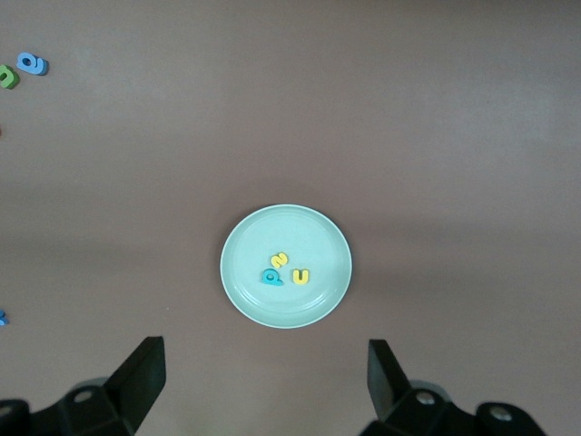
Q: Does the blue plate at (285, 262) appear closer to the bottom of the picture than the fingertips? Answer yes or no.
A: No.
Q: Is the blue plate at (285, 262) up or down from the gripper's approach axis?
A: Down.
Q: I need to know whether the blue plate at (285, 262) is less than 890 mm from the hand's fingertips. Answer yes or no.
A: Yes.
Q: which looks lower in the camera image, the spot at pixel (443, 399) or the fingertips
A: The spot at pixel (443, 399).
